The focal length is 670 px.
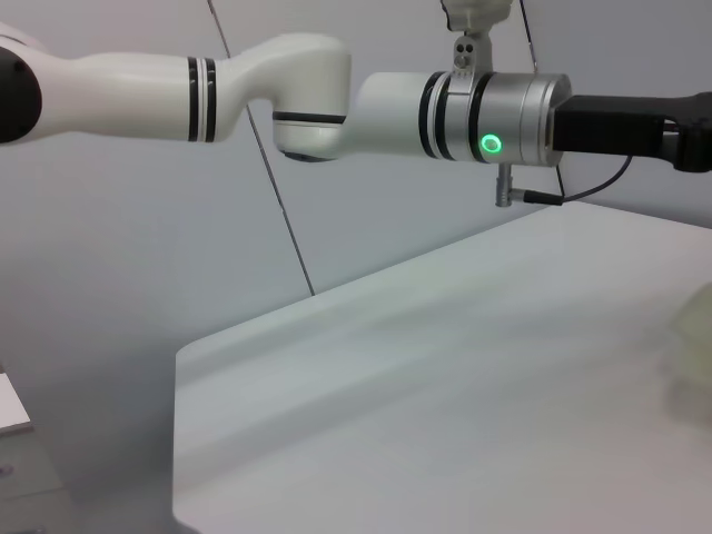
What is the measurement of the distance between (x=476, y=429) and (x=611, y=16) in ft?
1.740

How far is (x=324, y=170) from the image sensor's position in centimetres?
87.9

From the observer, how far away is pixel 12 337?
0.823 m

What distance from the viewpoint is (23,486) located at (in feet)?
4.147

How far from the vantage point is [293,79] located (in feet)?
1.620

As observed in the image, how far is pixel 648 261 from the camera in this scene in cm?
68.5

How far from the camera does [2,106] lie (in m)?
0.407

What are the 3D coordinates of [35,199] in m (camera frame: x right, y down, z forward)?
(-0.383, -0.080, 0.793)

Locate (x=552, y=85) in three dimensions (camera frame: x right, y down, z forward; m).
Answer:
(0.122, -0.119, 0.440)

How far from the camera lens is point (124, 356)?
865 mm

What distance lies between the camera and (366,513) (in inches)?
17.31

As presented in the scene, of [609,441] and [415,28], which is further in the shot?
[415,28]

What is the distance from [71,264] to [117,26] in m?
0.285

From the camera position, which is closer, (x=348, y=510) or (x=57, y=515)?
(x=348, y=510)

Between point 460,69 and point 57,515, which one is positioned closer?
point 460,69

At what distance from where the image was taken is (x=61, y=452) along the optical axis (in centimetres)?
87.3

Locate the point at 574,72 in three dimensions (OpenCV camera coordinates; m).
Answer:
(0.269, -0.250, 0.867)

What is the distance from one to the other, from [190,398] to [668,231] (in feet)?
1.779

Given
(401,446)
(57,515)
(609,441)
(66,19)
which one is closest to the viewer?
(609,441)

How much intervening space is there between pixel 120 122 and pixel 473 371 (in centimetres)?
33.9

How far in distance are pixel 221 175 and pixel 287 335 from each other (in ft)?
0.729

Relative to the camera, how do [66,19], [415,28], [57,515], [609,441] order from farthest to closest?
[57,515] → [415,28] → [66,19] → [609,441]

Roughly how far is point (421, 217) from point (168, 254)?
33.9cm
